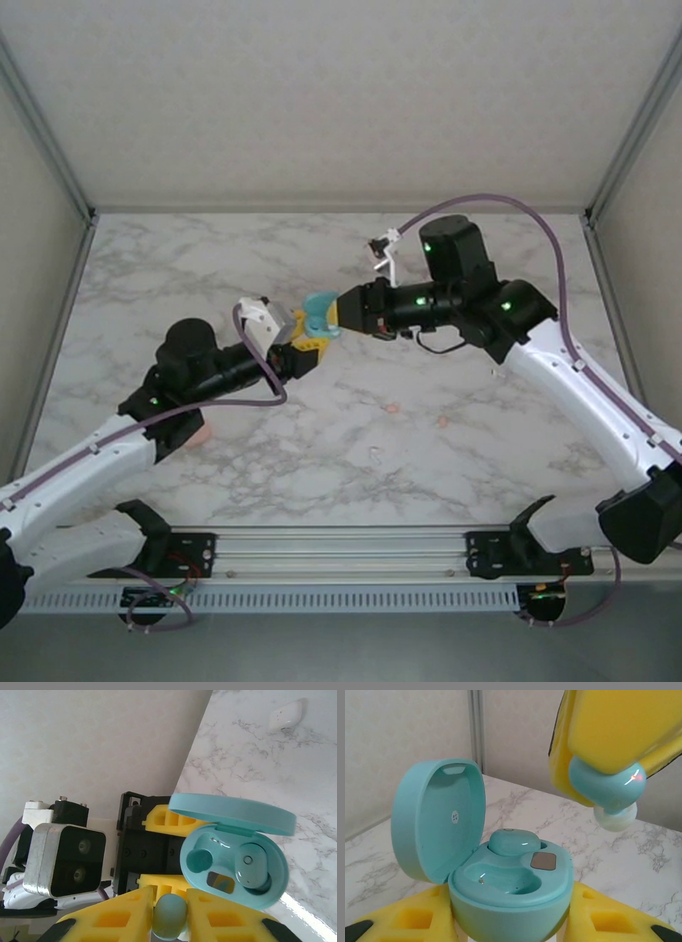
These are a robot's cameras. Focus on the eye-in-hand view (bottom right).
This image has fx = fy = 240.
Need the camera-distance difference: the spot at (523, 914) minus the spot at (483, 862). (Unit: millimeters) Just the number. -24
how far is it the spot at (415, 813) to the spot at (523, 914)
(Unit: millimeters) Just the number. 38
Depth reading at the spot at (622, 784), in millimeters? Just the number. 63
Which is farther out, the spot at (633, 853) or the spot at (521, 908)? spot at (633, 853)
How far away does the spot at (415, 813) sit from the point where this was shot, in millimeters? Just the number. 63
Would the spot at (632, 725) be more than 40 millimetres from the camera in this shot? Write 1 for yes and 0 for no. 1
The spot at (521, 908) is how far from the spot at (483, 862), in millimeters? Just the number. 27
